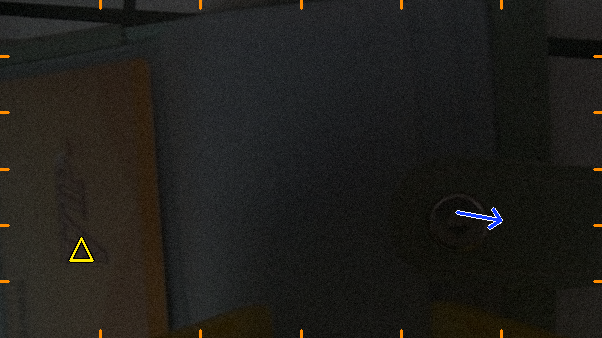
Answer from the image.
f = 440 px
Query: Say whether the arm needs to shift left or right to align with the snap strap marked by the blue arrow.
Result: right
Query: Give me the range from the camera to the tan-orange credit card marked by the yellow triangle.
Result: roughly 4.5 inches
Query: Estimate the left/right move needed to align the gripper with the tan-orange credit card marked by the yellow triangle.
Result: left: 2.8 inches
